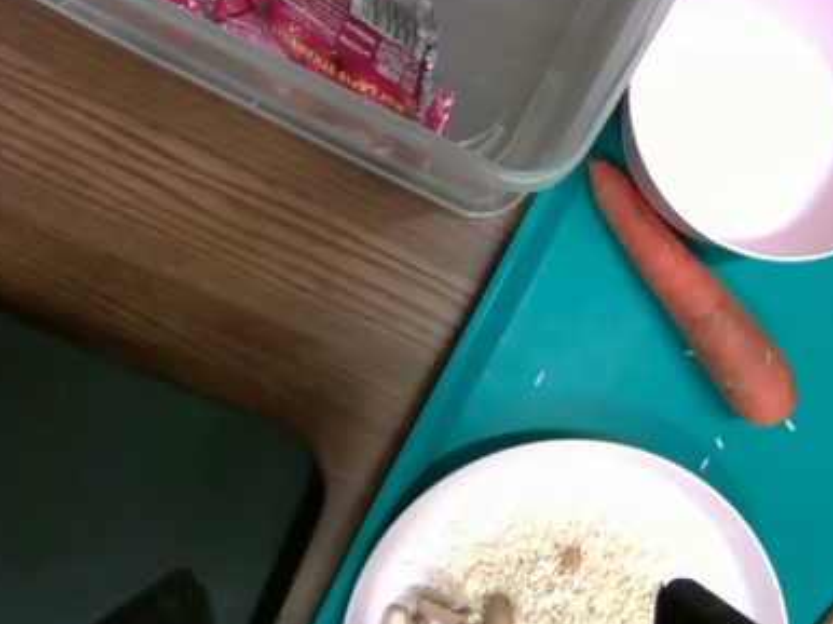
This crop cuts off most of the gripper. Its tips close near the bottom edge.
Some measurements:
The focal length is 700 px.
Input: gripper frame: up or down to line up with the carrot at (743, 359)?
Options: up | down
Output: down
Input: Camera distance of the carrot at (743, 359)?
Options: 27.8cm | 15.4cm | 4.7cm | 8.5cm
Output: 27.8cm
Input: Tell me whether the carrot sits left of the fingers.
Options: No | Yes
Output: No
